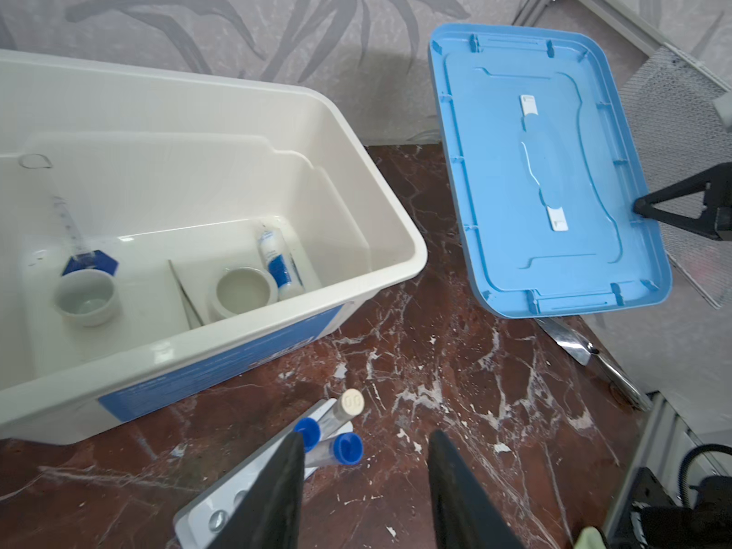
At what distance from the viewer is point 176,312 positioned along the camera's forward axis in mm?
330

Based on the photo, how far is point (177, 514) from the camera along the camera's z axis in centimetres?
25.3

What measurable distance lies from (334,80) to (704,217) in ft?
1.756

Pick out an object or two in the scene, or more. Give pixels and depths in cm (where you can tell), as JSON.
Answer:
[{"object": "white bin", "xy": [332, 165], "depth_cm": 35.6}, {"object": "white rack", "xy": [234, 490], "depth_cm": 24.0}, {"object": "blue-labelled vial", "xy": [278, 263], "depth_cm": 37.8}, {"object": "blue-based vessel", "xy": [88, 263]}]

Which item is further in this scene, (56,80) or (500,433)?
(500,433)

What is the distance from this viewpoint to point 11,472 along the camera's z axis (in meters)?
0.230

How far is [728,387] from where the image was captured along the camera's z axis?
55.6cm

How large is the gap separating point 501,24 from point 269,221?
63.8cm

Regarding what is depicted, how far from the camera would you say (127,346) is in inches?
11.66

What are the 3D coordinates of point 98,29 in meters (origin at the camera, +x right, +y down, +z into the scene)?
(-0.295, -0.251, 0.338)

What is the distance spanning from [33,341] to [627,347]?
938 mm

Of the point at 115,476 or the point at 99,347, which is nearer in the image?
the point at 115,476

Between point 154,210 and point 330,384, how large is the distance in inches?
10.63

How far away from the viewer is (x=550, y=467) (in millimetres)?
432

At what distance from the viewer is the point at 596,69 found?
407 mm

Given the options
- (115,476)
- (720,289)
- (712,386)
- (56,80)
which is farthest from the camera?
(712,386)

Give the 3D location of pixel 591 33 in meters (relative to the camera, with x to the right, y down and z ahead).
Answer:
(0.434, -0.434, 0.588)

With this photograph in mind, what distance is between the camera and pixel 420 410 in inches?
15.55
